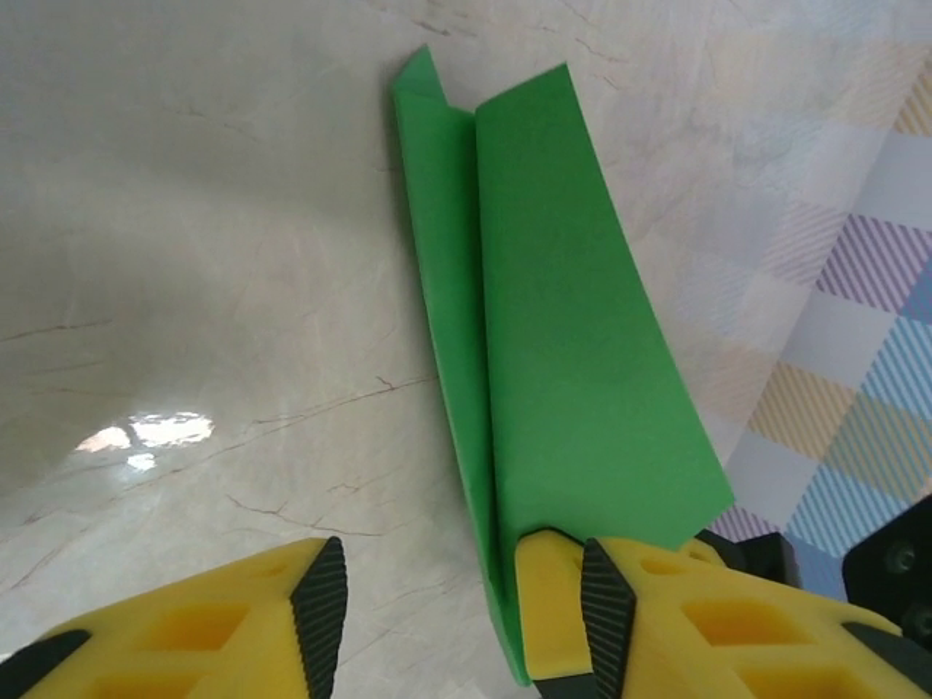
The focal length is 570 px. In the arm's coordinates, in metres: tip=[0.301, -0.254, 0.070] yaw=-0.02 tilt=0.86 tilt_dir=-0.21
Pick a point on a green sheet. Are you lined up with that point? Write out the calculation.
Green sheet: at (580, 440)
Spot straight below the gripper: (276, 428)
Gap right in the image ≈ 0.057 m
Gap up in the image ≈ -0.019 m
Image right, in the arm's axes = (cos(yaw), sin(yaw)) = (cos(-0.02), sin(-0.02)) = (1.000, -0.020)
Image up, in the arm's axes = (-sin(yaw), cos(yaw)) = (0.020, 1.000)
Move = gap right * image right + gap up * image up = 0.057 * (1.000, -0.020) + (-0.019) * (0.020, 1.000) = (0.057, -0.020) m
Goal = tip + move = (0.301, -0.254) + (0.057, -0.020) = (0.358, -0.274) m
Distance to move = sqrt(0.057^2 + (-0.020)^2) = 0.060 m
Lined up (within 0.02 m)? 0.060 >= 0.02, so no
